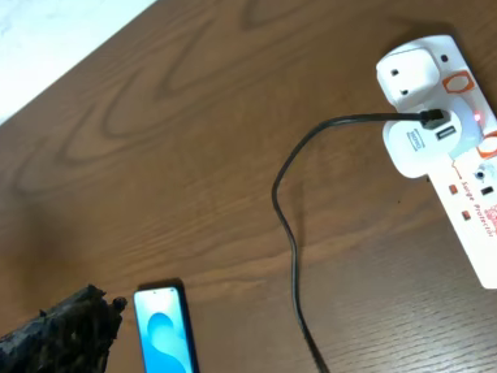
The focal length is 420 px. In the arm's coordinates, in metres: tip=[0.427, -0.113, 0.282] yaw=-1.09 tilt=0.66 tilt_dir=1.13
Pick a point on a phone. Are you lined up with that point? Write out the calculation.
Phone: pixel (165, 332)
Spot straight below the gripper: (450, 222)
Offset right in the picture ≈ -0.311 m
Offset up in the picture ≈ -0.137 m
Picture right, in the arm's axes = (cos(yaw), sin(yaw)) = (cos(-1.09), sin(-1.09)) = (0.462, -0.887)
Picture up, in the arm's axes = (-sin(yaw), cos(yaw)) = (0.887, 0.462)
Move = offset right * picture right + offset up * picture up = -0.311 * (0.462, -0.887) + (-0.137) * (0.887, 0.462) = (-0.265, 0.213) m
Goal = tip + move = (0.427, -0.113) + (-0.265, 0.213) = (0.162, 0.100) m
Distance to move = sqrt((-0.265)^2 + 0.213^2) = 0.340 m
Lined up (within 0.02 m)? 0.340 >= 0.02, so no
